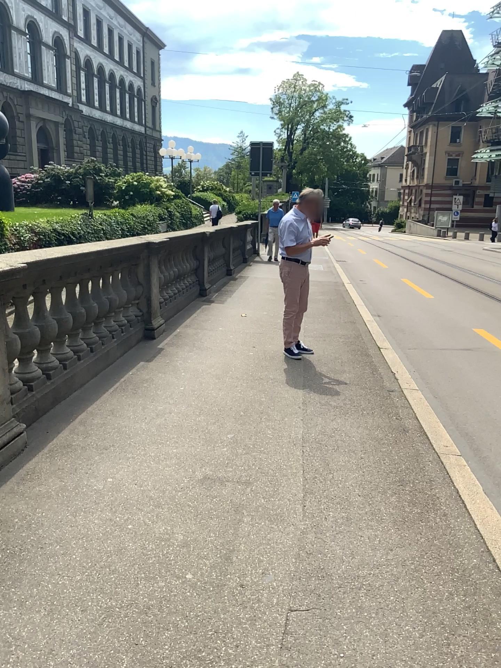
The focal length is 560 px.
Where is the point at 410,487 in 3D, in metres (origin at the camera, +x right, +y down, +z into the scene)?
(0.87, 0.87, 3.01)

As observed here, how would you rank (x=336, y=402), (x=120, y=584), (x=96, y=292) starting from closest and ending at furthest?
(x=120, y=584) → (x=336, y=402) → (x=96, y=292)

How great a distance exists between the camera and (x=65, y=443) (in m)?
3.26

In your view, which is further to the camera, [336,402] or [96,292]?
[96,292]

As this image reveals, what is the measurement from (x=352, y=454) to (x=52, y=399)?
80.6 inches

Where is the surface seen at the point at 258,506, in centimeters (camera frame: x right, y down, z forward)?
(4, 89, 276)

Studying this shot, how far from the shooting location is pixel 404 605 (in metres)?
2.11

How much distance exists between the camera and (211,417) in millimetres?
3850

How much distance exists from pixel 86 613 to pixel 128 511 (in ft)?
2.21

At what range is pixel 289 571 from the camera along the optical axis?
7.48ft

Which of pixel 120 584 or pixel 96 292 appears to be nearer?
pixel 120 584

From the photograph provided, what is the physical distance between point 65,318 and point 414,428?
259 centimetres

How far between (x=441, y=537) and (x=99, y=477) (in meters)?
1.72

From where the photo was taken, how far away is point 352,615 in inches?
80.7

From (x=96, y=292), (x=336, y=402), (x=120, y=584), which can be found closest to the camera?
(x=120, y=584)

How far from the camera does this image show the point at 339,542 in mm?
2498

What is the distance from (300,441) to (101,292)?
7.35ft

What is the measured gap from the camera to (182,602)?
2.06m

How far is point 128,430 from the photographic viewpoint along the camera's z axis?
3.53 m

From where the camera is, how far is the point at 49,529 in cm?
243

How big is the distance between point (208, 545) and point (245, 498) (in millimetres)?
442

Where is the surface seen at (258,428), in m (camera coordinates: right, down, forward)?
(0.06, 0.68, 3.73)
